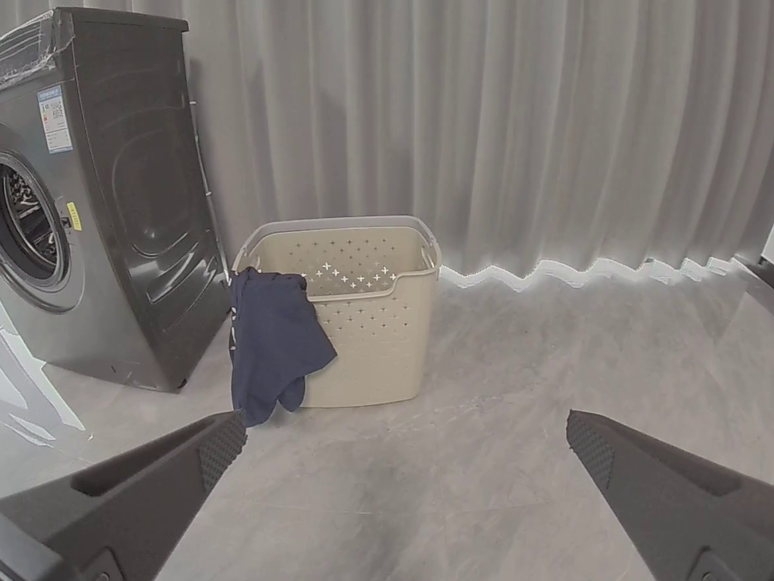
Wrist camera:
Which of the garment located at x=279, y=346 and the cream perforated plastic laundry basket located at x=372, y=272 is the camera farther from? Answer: The cream perforated plastic laundry basket.
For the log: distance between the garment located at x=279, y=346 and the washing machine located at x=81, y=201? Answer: 44 cm.
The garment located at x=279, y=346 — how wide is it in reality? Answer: 17 cm.
